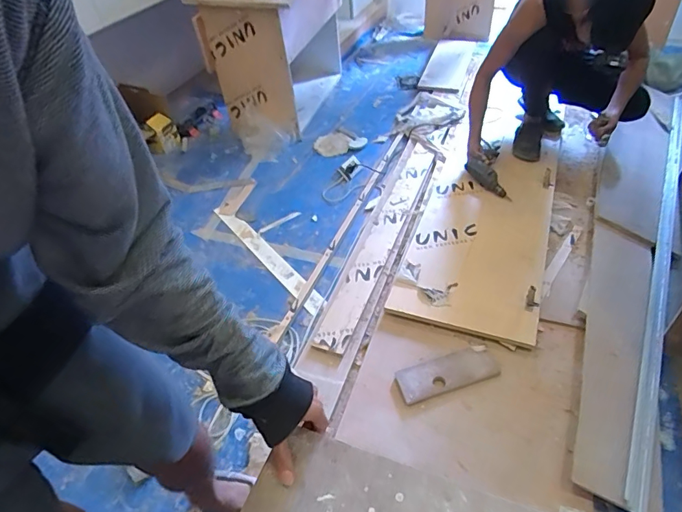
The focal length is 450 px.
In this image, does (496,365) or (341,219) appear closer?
(496,365)

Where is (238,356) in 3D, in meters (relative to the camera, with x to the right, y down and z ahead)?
(-0.110, 0.108, 0.501)

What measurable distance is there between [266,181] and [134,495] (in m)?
1.28

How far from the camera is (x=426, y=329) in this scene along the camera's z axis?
134.3cm

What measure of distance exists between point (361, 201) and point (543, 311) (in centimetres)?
83.9

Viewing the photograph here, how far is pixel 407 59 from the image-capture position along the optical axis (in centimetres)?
268.5

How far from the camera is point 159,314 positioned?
0.48m

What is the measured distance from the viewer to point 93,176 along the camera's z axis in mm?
318

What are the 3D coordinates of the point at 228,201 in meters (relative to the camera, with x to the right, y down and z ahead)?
(-0.465, -0.229, 1.939)

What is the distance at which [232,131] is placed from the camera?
233.8 cm

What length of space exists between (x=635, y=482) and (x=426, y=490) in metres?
0.77

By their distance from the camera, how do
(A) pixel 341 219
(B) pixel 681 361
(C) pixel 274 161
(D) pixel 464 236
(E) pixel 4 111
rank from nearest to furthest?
(E) pixel 4 111
(B) pixel 681 361
(D) pixel 464 236
(A) pixel 341 219
(C) pixel 274 161

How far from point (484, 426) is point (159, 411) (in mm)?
821

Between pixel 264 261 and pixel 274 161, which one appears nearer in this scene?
pixel 264 261

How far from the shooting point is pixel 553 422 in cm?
110.6

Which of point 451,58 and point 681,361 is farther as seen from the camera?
point 451,58

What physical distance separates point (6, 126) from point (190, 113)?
7.731 feet

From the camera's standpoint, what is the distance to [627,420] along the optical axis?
1.06m

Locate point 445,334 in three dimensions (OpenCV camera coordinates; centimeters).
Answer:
(31.0, 23.1, 132.1)

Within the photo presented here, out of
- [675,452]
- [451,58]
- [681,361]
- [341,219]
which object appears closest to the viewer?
[675,452]

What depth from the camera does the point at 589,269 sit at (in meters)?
1.43

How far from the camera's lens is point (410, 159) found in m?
1.99

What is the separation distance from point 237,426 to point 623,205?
5.006 ft
